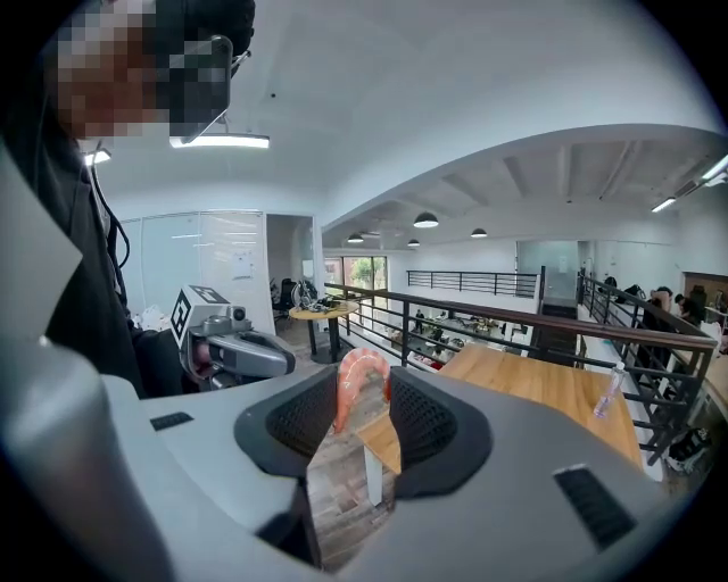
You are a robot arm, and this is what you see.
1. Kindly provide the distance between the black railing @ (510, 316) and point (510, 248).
Approximately 510 centimetres.
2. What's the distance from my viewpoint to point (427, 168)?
Approximately 111 centimetres.
